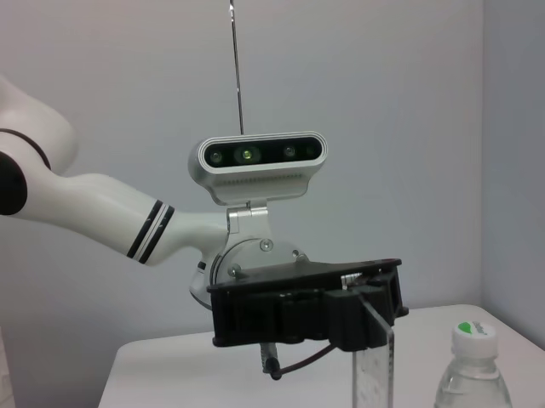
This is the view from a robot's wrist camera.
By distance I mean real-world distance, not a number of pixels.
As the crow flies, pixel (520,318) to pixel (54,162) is 69 centimetres.
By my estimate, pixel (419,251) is 88 centimetres from the camera.
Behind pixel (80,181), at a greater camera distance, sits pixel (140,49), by 30 centimetres.
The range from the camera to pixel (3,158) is 42 centimetres.
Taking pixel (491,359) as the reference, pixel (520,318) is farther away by 41 centimetres.
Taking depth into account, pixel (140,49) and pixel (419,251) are 55 centimetres apart.
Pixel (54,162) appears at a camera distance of 47 centimetres.
